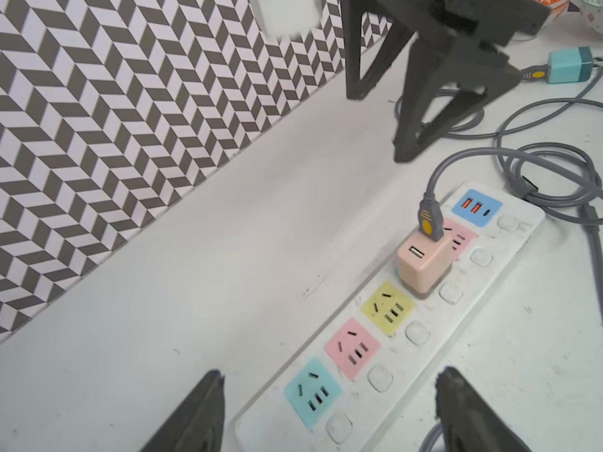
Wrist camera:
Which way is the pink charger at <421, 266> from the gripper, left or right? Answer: right
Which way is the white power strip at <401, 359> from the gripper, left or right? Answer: right
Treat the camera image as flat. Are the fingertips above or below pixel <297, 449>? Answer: above
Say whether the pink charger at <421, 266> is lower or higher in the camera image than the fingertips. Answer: higher
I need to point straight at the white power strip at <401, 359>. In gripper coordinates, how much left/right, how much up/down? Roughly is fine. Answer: 0.07 m to the right; 0.14 m down
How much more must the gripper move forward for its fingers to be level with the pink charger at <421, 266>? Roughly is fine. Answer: around 0.15 m
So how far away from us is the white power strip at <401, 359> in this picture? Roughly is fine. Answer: around 0.26 m
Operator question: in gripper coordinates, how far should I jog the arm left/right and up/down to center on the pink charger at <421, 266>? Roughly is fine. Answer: 0.08 m to the right; 0.08 m down
